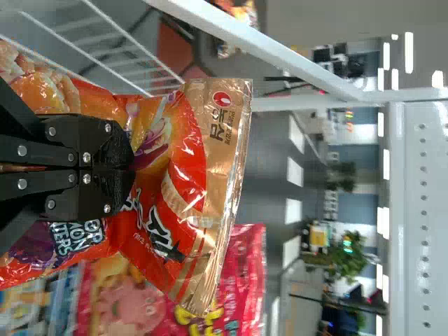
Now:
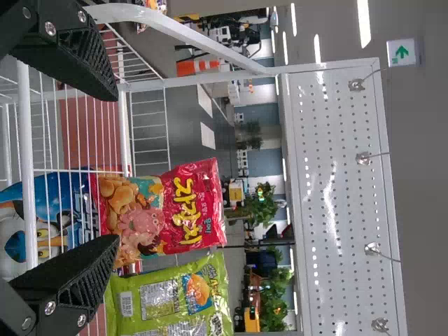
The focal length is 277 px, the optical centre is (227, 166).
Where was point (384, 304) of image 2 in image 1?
out of view
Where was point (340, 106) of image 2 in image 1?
out of view
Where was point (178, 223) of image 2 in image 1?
[183, 321]
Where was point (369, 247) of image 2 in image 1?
out of view
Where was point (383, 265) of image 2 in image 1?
out of view
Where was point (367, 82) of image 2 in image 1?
out of view
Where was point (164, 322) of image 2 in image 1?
out of view
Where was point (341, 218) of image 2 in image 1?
out of view
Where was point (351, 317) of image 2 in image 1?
out of view
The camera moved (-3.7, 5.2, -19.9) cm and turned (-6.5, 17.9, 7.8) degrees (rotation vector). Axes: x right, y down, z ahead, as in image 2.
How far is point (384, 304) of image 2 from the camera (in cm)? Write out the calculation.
Same point in image 1: out of view, so can't triangulate
Depth ≈ 56.5 cm
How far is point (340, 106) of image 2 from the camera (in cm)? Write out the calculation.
Same point in image 1: out of view, so can't triangulate
Depth ≈ 54.1 cm
